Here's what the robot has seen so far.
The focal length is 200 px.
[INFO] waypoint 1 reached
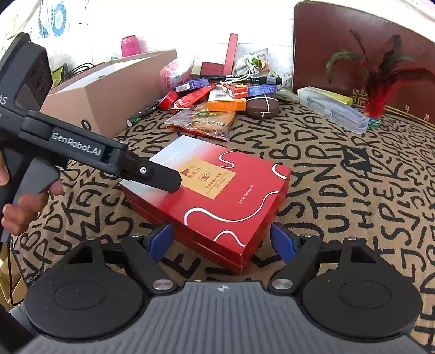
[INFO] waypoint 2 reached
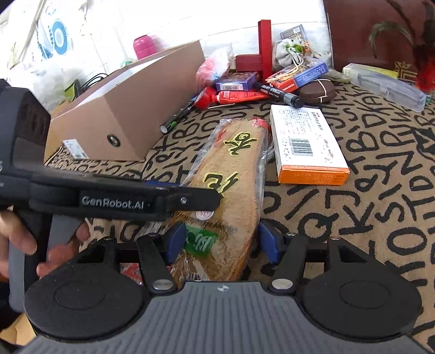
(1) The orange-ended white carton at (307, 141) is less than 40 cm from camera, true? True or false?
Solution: True
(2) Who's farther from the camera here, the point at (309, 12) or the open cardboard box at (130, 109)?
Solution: The point at (309, 12)
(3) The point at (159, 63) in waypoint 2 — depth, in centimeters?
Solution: 30 cm
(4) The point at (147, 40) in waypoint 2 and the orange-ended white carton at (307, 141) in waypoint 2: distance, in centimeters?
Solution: 56 cm
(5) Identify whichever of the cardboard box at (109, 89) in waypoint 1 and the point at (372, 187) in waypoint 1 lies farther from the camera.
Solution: The cardboard box at (109, 89) in waypoint 1
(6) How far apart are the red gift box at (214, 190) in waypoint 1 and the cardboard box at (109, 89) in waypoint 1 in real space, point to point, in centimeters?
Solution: 29 cm
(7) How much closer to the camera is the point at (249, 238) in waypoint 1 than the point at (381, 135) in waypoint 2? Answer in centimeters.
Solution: 8 cm
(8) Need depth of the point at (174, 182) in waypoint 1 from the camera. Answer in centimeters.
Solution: 14 cm
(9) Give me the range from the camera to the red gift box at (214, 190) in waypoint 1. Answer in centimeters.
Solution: 15 cm
